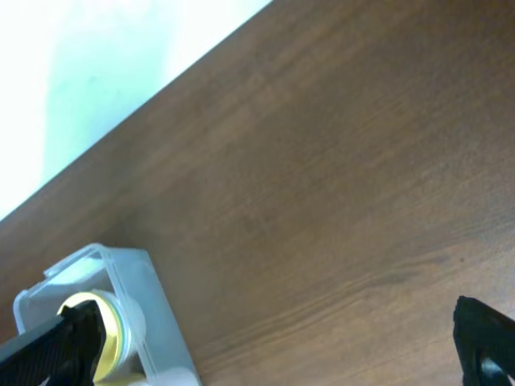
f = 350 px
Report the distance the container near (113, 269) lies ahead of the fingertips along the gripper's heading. 29.0 cm
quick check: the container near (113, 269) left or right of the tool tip Left
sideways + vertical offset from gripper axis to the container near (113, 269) Left: 20.4 cm, then down: 20.4 cm
